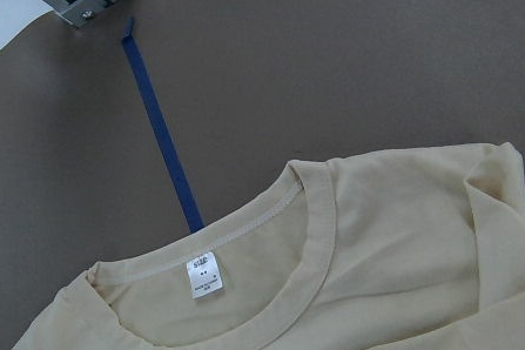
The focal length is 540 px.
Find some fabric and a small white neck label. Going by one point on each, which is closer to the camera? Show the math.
Fabric: pixel (377, 342), depth ≈ 29.3 cm
Small white neck label: pixel (202, 268), depth ≈ 34.1 cm
Compare the depths: 29.3 < 34.1
Answer: fabric
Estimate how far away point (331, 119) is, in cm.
32.5
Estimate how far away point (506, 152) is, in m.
0.255
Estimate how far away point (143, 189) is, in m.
0.372
